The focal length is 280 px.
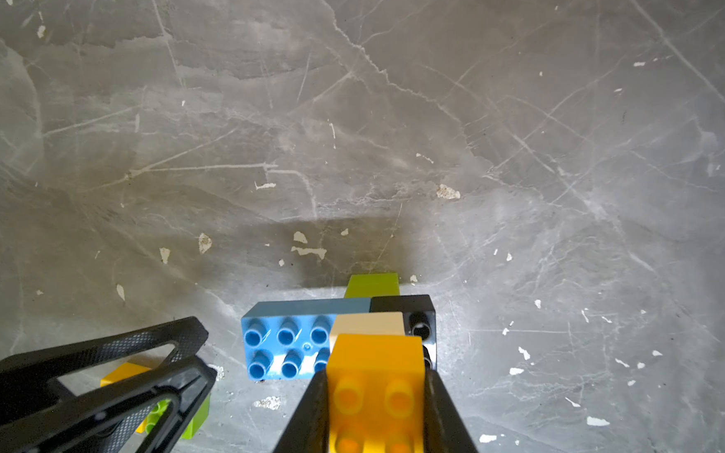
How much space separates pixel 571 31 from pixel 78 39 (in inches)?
12.24

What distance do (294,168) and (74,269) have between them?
0.175 metres

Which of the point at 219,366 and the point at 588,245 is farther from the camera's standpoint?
the point at 219,366

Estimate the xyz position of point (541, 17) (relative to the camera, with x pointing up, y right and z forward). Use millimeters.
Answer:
(119, 109, 165)

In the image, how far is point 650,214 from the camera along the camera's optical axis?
17.5cm

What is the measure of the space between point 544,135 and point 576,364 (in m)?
0.152

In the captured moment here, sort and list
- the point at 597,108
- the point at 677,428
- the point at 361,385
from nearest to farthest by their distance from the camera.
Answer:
the point at 361,385 < the point at 597,108 < the point at 677,428

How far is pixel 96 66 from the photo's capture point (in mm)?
187

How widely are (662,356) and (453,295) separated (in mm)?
153

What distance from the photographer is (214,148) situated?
0.189 m

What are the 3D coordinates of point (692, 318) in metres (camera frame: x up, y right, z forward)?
(-0.060, 0.228, 0.182)

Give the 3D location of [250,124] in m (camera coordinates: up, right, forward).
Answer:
(0.063, -0.073, 0.185)

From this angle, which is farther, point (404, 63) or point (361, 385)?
point (404, 63)

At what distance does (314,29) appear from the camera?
0.175 m

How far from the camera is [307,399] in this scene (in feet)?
0.256

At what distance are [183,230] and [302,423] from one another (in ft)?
0.572

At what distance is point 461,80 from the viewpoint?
6.80 inches

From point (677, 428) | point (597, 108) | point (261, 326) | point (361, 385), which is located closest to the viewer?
point (361, 385)

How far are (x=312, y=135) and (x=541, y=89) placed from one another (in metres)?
0.148

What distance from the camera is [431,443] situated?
2.91 inches

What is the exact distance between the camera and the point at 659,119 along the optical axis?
6.60 inches

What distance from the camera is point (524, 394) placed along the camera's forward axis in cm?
19.7

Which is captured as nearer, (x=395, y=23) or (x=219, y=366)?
(x=395, y=23)
